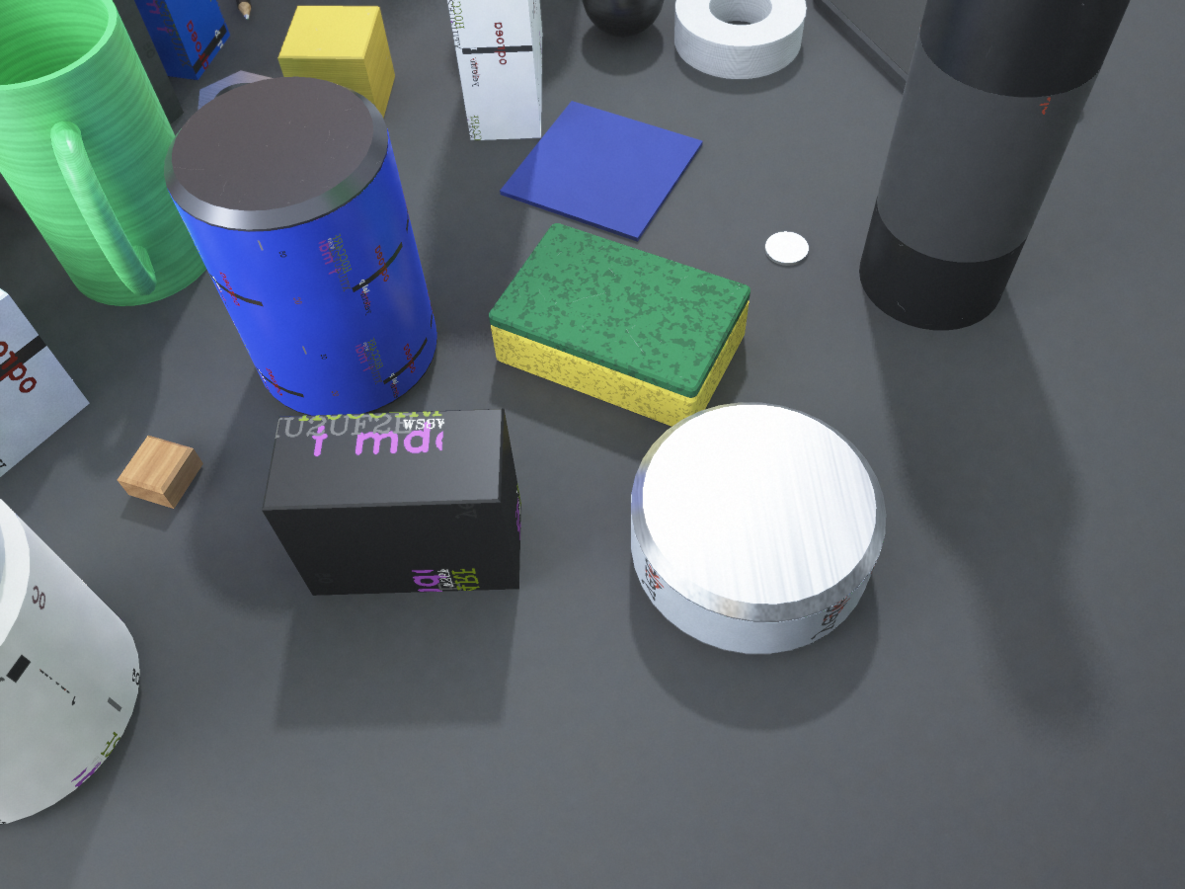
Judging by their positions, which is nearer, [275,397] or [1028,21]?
[1028,21]

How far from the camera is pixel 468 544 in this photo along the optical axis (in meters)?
0.338

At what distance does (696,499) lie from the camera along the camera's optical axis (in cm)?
34.4

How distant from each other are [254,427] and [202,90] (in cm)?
19.3

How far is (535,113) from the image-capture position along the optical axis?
48.8 cm

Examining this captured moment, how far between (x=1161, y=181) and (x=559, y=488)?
31.4cm

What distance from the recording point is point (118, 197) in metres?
0.405

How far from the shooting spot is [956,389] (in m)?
0.409

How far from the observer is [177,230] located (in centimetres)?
43.5

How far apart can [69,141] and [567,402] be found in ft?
0.662

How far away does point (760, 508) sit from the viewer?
342mm

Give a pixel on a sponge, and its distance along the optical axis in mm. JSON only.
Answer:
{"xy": [620, 324], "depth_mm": 396}

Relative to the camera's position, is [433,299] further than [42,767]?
Yes

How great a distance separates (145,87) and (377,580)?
21.3 cm

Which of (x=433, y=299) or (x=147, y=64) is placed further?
(x=147, y=64)

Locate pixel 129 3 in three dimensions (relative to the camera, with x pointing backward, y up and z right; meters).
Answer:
(-0.467, 0.200, -0.209)

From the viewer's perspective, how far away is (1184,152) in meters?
0.479

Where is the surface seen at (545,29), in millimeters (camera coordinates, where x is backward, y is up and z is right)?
(-550, 221, -25)

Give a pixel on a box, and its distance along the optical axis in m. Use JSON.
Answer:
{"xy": [397, 501], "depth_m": 0.317}
